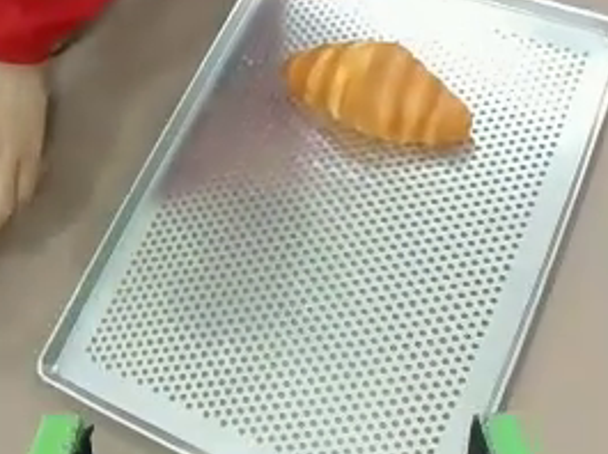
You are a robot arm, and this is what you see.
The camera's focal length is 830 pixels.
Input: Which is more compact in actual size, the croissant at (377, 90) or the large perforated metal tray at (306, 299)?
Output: croissant
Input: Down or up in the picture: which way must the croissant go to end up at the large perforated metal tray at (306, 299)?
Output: down
